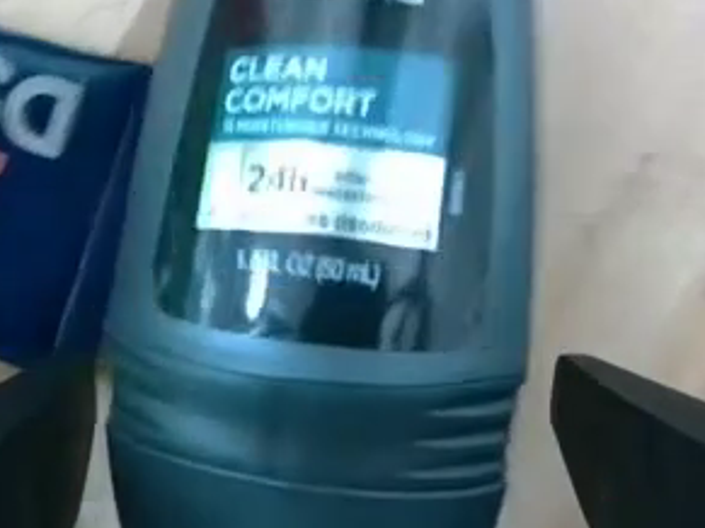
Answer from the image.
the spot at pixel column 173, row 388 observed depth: 8.1 cm
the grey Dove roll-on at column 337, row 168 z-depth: 7.9 cm
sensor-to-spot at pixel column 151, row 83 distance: 9.3 cm
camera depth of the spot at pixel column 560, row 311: 12.3 cm
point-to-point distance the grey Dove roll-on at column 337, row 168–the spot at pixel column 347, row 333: 1.7 cm
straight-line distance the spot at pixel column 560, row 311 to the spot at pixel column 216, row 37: 6.8 cm
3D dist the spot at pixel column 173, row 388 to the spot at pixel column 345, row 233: 2.4 cm
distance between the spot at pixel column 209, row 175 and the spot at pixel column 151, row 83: 1.9 cm
